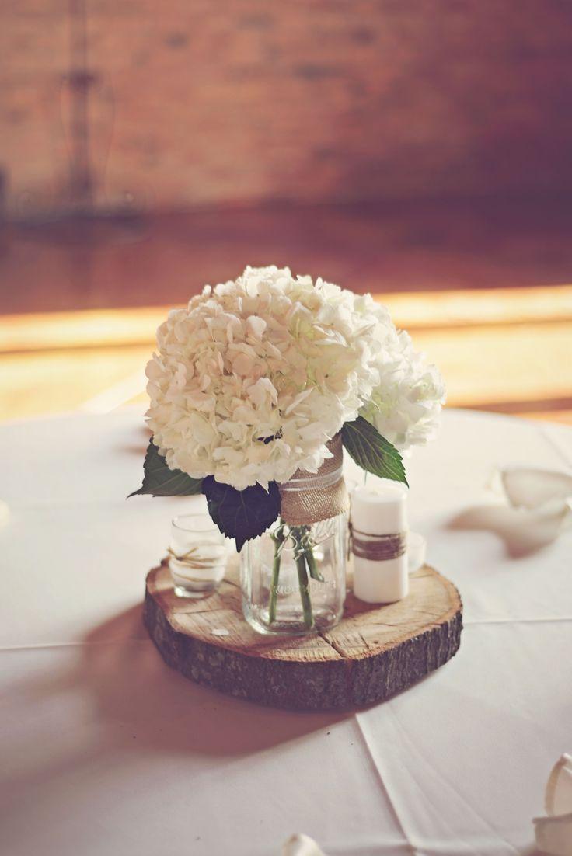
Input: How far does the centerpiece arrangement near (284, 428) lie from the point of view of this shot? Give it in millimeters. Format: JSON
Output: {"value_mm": 1305}
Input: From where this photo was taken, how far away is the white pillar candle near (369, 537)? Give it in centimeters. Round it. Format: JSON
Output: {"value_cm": 150}
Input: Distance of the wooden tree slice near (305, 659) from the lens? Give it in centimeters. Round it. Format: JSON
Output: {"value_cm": 140}
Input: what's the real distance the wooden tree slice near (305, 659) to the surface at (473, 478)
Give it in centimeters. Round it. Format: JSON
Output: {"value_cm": 56}
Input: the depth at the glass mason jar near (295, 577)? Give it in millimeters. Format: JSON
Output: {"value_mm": 1436}
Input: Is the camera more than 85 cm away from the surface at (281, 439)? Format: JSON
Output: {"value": true}
